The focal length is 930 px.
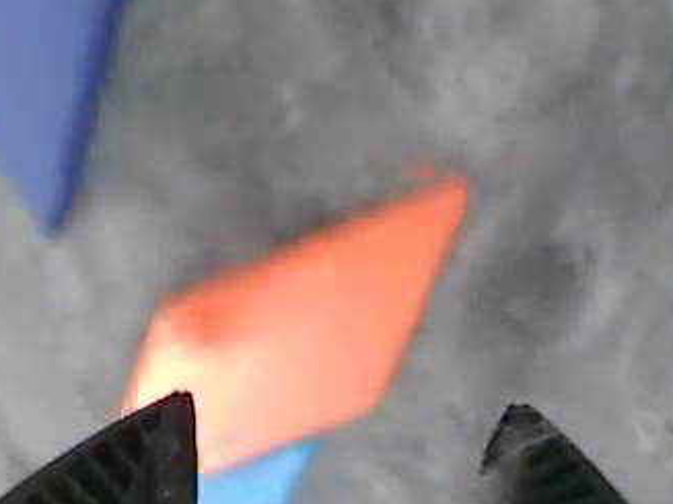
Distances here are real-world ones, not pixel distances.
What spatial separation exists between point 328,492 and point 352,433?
0.45 inches

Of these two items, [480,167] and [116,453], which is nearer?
[116,453]

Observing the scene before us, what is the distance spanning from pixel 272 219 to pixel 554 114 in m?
0.042

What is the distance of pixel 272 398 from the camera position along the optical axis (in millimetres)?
135

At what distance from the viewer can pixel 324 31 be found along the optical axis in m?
0.129

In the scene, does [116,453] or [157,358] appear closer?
[116,453]

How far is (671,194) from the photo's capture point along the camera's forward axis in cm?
13.3

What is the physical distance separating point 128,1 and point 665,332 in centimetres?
9.0

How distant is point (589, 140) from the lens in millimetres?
132

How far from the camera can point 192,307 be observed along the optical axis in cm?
13.2

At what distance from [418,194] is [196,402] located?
0.145ft

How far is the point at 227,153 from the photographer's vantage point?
5.29 inches

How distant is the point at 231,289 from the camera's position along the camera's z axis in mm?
131

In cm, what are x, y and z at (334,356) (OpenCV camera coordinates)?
(0.0, 1.5, 13.3)

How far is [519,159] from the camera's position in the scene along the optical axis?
0.435 feet

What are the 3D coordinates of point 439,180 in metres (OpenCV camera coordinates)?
(0.015, -0.010, 0.134)

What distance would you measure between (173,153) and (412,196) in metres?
0.035

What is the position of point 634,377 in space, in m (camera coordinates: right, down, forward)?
(0.044, 0.019, 0.141)

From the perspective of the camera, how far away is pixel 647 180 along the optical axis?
13.3 cm

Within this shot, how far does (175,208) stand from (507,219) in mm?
48
